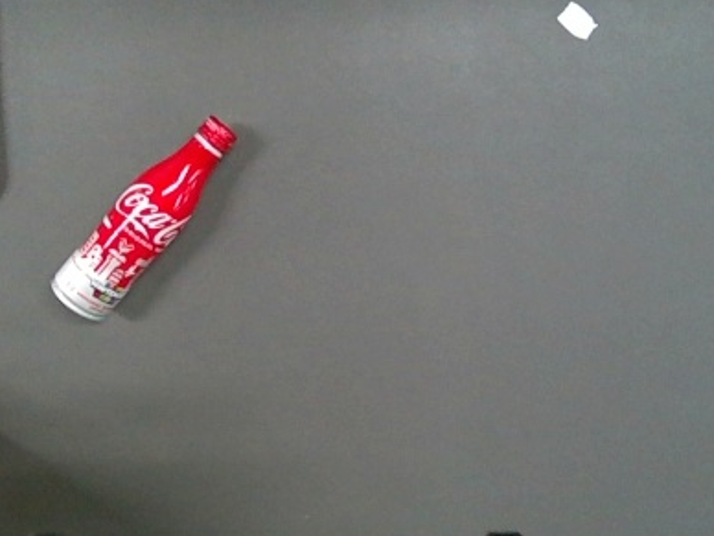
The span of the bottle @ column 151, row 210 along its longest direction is 0.186 metres.
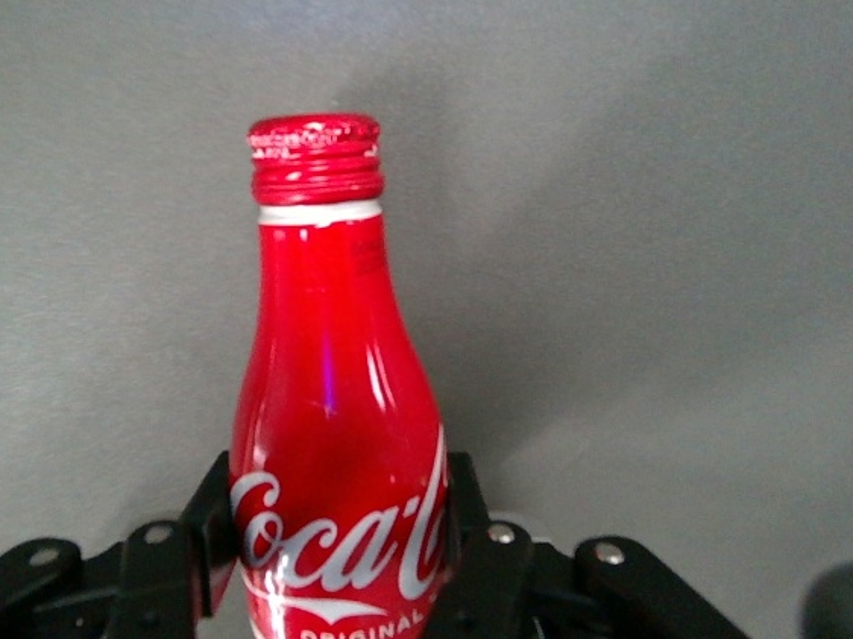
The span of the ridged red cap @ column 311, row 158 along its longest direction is 0.024 metres.
